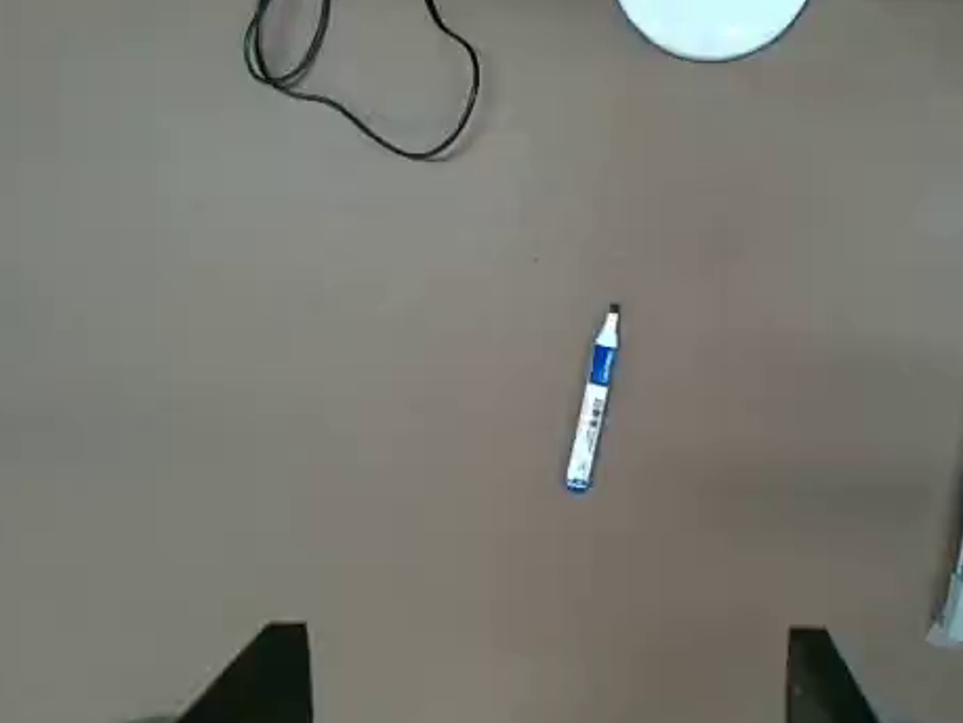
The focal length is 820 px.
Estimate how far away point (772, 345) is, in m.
0.58
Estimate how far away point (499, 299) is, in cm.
58.1
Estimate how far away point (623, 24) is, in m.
0.55
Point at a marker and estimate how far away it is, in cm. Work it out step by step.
Location: (604, 347)
Edges: (575, 490), (615, 303)
Size in pixels = √((615 - 575)² + (490 - 303)²) = 191 px
Real size ≈ 13.6 cm
Depth = focal length · real size / size in pixels = 820 · 13.6 / 191 = 58.4 cm
